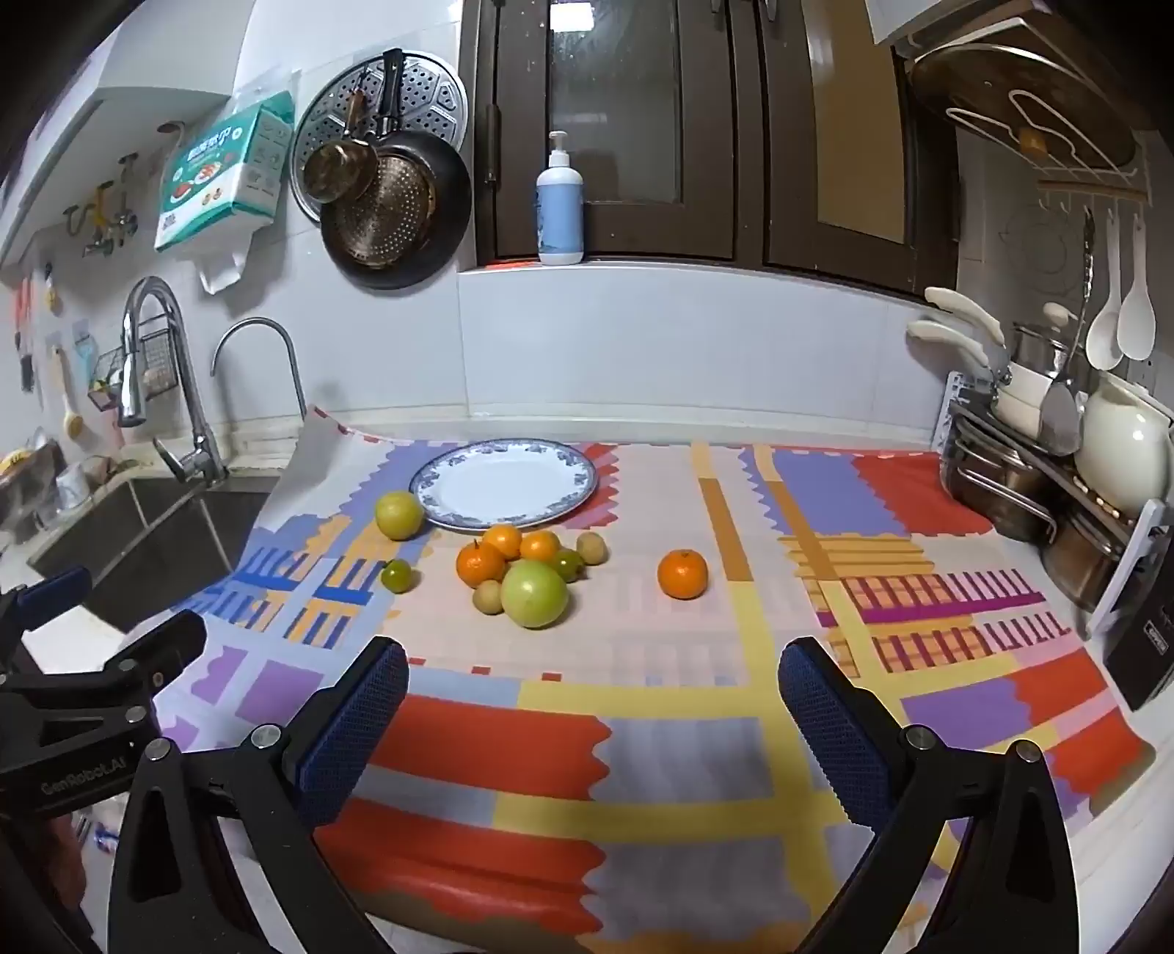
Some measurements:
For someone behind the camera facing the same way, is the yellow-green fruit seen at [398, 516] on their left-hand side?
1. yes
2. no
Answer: 1. yes
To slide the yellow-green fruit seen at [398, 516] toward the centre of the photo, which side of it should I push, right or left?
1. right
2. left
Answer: 2. left
